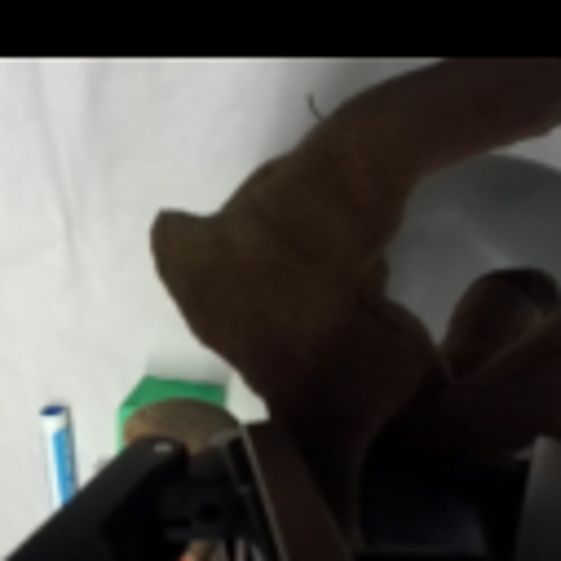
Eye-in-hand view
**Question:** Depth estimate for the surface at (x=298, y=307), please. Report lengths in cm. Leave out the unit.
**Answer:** 12.8

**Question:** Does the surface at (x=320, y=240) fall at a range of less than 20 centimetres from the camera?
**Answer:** yes

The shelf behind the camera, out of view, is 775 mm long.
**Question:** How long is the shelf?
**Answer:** The shelf is 775 mm long.

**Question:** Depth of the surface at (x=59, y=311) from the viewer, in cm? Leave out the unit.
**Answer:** 34.2

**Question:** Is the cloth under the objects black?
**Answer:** No, it's white.

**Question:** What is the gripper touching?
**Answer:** A brown, soft-looking object

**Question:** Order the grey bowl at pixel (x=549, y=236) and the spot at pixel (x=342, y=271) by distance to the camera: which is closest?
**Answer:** spot at pixel (x=342, y=271)

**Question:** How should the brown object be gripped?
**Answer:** Gently but firmly, around its thicker part

